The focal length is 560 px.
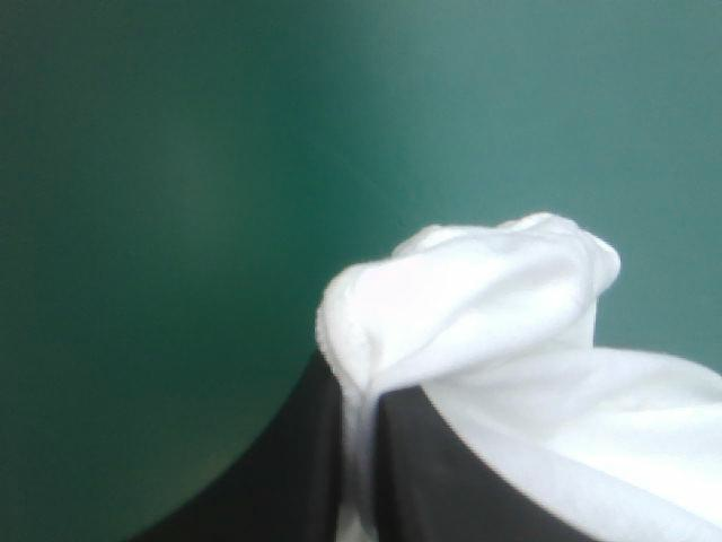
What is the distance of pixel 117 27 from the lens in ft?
1.03

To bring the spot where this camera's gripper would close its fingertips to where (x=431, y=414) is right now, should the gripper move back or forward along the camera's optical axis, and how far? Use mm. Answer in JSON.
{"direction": "back", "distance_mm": 31}

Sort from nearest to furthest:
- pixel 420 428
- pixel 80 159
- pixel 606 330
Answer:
pixel 420 428, pixel 606 330, pixel 80 159

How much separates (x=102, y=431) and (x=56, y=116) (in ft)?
0.56

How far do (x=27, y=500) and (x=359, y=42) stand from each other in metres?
0.26

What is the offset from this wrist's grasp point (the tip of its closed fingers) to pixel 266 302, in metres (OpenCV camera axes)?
(-0.042, -0.005, 0.133)

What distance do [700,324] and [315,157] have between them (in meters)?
0.17

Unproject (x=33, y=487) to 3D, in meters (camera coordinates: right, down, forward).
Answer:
(-0.145, 0.110, 0.253)

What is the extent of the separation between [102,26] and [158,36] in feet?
0.12

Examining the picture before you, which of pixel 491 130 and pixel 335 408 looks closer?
pixel 335 408

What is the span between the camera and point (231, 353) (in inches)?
9.83

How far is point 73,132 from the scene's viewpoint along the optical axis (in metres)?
0.30

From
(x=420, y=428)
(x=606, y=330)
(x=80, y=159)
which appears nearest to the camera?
(x=420, y=428)

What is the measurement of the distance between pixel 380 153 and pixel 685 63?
13.7cm

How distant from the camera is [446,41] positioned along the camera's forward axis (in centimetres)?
27.1

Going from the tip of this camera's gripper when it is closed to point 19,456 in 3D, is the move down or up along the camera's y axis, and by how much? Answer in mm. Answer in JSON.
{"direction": "down", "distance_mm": 66}

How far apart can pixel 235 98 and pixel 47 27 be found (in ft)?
0.43

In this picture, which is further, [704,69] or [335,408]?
[704,69]

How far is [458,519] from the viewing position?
62 millimetres

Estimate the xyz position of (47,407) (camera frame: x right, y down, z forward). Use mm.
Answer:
(-144, 76, 263)

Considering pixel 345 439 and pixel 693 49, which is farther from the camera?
pixel 693 49

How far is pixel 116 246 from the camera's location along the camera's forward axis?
0.28 metres

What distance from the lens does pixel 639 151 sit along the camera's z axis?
0.777ft

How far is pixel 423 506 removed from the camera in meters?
0.07

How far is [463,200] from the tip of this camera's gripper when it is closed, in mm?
143

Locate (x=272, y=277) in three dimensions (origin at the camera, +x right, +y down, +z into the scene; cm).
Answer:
(-3.9, 1.6, 25.5)

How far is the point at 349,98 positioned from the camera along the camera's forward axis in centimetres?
27.3
